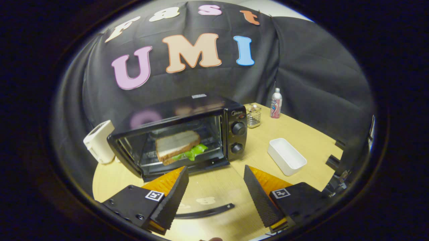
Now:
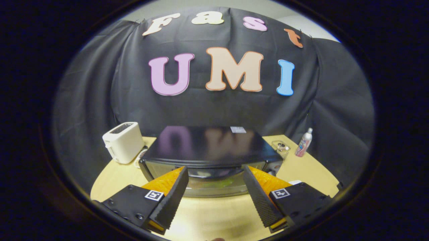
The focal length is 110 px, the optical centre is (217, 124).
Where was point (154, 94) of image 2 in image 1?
[120, 91]
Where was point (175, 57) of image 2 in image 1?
[135, 52]
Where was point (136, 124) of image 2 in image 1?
[109, 121]
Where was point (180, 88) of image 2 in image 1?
[143, 79]
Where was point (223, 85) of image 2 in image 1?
[183, 66]
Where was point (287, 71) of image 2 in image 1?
[244, 44]
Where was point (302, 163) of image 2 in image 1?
[282, 124]
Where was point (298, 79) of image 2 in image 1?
[257, 50]
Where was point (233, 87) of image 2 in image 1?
[192, 65]
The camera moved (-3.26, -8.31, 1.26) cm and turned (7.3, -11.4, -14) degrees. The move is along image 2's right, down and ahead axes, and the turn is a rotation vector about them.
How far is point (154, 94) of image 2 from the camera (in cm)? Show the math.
In image 1: (120, 91)
Lens distortion: too large to triangulate
Estimated depth ≈ 56.7 cm
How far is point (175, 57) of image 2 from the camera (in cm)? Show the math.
In image 1: (135, 52)
Lens distortion: too large to triangulate
Estimated depth ≈ 48.3 cm
